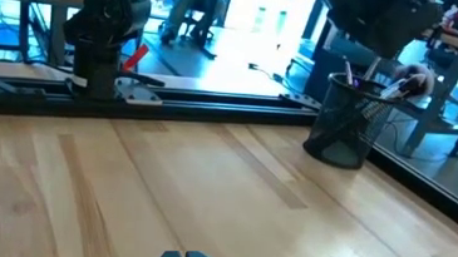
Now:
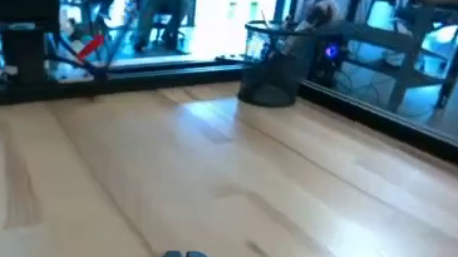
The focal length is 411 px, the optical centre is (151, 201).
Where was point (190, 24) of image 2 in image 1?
[220, 24]
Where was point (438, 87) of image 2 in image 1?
[456, 137]
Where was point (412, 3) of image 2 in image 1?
[444, 46]
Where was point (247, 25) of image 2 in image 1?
[330, 78]
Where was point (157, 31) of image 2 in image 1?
[187, 26]
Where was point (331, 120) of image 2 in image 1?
[399, 194]
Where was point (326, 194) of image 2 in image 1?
out of view
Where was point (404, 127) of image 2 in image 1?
out of view
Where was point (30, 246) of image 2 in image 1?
out of view
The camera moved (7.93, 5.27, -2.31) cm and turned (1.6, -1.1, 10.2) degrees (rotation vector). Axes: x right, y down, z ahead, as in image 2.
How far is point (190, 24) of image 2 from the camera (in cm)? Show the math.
In image 1: (220, 24)
Lens distortion: small
Without the rotation = (220, 24) rotated by (-1.6, 1.1, -10.2) degrees = (196, 27)
Disparity in x = 196 - 190 = 6 px, too small to triangulate
Depth by eye: about 437.9 cm
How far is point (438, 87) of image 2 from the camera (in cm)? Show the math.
In image 1: (456, 137)
Lens distortion: too large to triangulate
Depth by eye: about 328.4 cm
